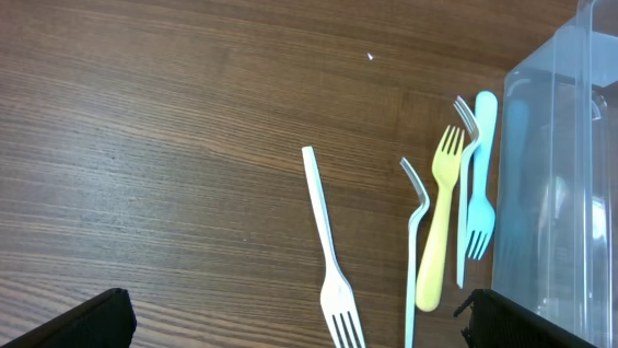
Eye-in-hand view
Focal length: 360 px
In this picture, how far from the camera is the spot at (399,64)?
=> around 34.2 centimeters
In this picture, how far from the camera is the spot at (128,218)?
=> around 27.2 centimeters
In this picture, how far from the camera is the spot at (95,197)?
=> around 27.2 centimeters
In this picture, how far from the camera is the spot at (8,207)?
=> around 26.1 centimeters
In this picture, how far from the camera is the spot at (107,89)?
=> around 29.4 centimeters
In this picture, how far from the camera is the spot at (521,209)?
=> around 31.1 centimeters
